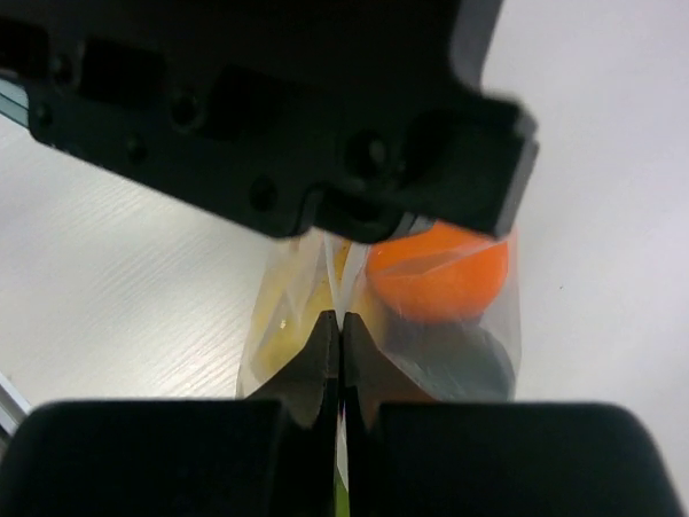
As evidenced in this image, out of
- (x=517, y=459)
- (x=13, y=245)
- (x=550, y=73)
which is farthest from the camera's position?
(x=550, y=73)

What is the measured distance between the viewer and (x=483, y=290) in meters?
0.36

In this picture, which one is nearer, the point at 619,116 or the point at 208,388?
the point at 208,388

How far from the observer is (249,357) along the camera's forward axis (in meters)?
0.33

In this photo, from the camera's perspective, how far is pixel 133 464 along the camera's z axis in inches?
1.24

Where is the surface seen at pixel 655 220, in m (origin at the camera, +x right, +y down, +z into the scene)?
(0.265, -0.032, 0.378)

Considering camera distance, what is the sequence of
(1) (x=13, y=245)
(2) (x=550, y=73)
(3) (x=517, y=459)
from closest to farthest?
(3) (x=517, y=459), (1) (x=13, y=245), (2) (x=550, y=73)

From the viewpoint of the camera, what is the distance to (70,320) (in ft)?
1.03

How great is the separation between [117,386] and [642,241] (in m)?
0.43

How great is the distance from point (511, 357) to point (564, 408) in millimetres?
359

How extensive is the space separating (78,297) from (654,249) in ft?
1.50

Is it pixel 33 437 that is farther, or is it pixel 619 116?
pixel 619 116

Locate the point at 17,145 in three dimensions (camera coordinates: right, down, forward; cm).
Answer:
(-22.1, -7.7, 30.2)

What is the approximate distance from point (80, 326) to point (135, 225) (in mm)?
81

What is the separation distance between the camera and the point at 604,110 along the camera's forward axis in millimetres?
366

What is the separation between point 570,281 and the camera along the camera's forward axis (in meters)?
0.37

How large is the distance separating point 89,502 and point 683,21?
1.654 ft

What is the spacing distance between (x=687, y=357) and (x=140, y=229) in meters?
0.47

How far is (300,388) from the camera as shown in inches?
3.32

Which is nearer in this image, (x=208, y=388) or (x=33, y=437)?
(x=33, y=437)

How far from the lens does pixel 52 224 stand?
30.8 cm

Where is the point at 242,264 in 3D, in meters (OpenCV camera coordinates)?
(-0.074, 0.004, 0.328)

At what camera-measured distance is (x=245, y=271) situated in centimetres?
32.9
